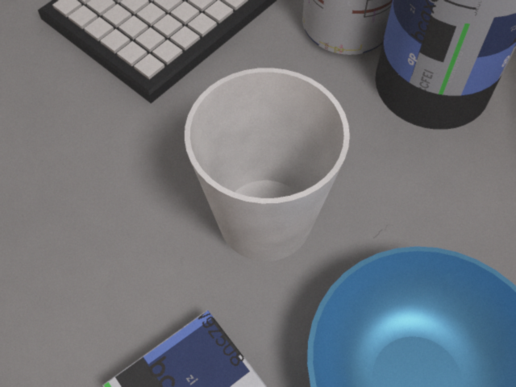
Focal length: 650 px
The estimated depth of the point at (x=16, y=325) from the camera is 407 millimetres.
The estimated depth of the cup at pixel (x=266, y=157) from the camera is 435 millimetres.
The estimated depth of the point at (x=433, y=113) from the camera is 465 millimetres.
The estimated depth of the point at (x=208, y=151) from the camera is 393 millimetres.
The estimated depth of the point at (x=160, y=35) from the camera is 505 millimetres.
